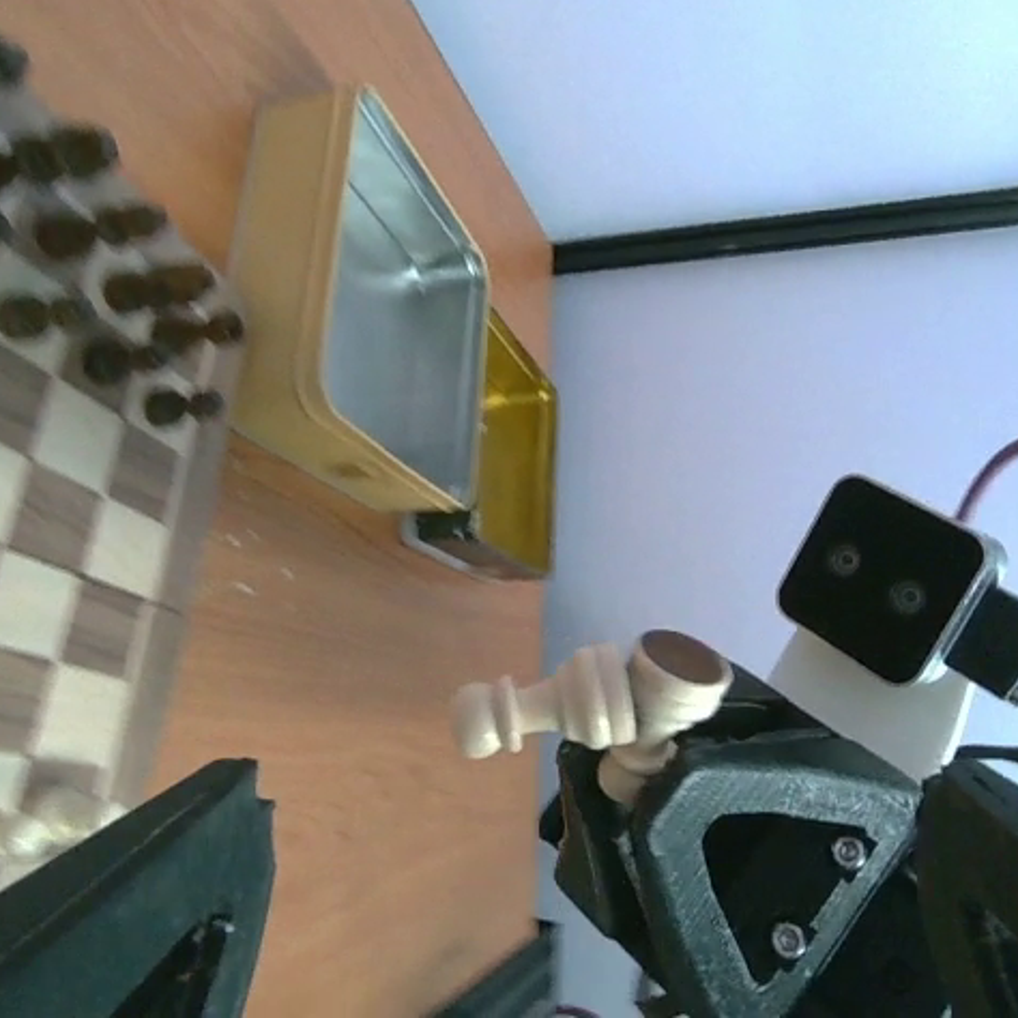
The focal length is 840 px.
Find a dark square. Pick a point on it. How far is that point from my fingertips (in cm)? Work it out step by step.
Where the fingertips would meet: at (595, 812), depth ~ 9.5 cm
Dark square: at (54, 525), depth ~ 27.0 cm
Ahead = object depth - fingertip depth = 27.0 - 9.5 = 17.5 cm
Right of the fingertips ~ -17.3 cm
Down from the fingertips ~ -2.8 cm
Total distance = sqrt(ahead**2 + right**2 + down**2) = sqrt(17.5**2 + (-17.3)**2 + (-2.8)**2) = 24.8 cm
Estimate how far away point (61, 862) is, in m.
0.07
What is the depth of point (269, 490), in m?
0.42
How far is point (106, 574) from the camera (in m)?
0.29
